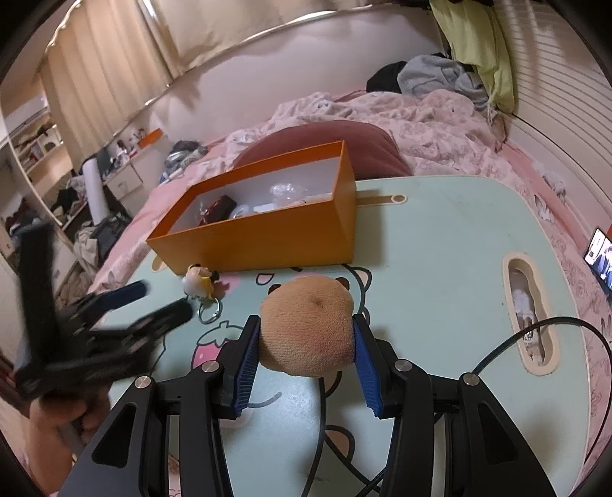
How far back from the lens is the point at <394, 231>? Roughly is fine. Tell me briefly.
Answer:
8 inches, roughly.
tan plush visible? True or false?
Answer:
True.
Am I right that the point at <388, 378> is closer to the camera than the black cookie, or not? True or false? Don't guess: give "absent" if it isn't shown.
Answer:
absent
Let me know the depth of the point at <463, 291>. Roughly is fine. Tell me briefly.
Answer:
6 inches from the camera.
